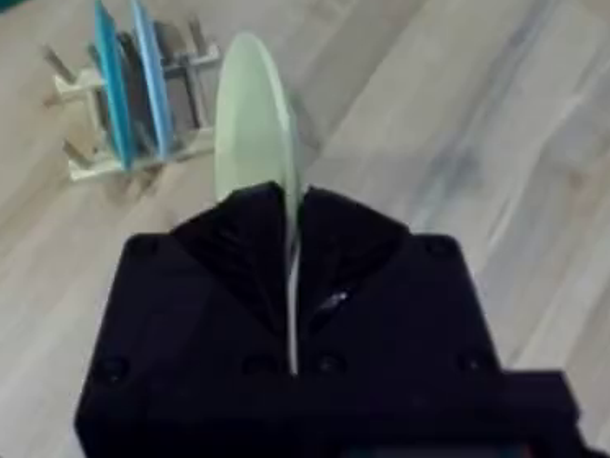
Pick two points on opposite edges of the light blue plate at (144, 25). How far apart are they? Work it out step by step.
Physical span: about 9.6 cm
Edges: (140, 1), (168, 155)
Apparent span = sqrt((168 - 140)^2 + (155 - 1)^2) = 157 px
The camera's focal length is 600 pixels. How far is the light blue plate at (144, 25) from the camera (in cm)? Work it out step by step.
Depth = focal length * physical span / apparent span = 600 * 9.6 / 157 = 36.7 cm
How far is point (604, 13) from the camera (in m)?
0.494
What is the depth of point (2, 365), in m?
0.415
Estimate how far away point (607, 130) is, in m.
0.467
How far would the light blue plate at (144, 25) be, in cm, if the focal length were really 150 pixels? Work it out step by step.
Depth = focal length * physical span / apparent span = 150 * 9.6 / 157 = 9.2 cm
